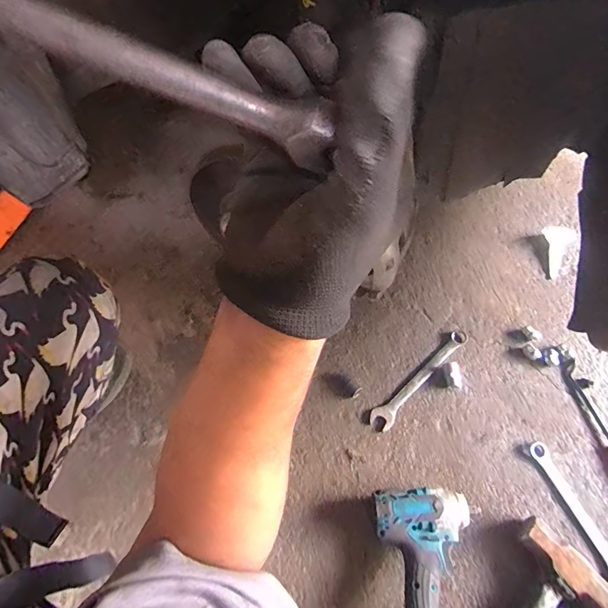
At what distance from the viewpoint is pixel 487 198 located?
846mm

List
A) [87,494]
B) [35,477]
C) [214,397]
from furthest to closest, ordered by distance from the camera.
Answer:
[87,494] > [35,477] > [214,397]

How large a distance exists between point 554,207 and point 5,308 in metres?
0.937

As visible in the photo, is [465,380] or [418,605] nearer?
[418,605]

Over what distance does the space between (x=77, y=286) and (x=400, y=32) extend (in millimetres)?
346

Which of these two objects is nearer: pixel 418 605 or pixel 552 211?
pixel 418 605

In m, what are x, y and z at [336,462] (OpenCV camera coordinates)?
(0.053, 0.244, 0.669)

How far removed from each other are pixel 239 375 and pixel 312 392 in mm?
498

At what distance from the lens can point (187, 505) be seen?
0.275 meters

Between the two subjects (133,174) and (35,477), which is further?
(133,174)

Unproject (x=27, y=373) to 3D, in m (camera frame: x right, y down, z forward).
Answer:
(-0.223, 0.054, 0.356)

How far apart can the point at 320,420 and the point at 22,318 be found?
1.511ft

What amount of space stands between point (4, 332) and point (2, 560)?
0.187 metres

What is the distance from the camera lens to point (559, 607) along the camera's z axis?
54.3 cm

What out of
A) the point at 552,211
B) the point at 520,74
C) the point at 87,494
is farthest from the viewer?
the point at 552,211

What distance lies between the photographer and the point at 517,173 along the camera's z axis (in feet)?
1.961

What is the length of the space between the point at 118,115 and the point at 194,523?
3.452 feet

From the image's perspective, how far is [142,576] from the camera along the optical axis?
0.861 ft

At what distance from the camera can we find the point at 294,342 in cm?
19.3

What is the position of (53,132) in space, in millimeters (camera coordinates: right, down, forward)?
(-334, -233, 557)

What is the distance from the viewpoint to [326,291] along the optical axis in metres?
0.171

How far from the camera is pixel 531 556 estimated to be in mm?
562

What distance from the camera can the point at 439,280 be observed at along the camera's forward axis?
0.790 meters
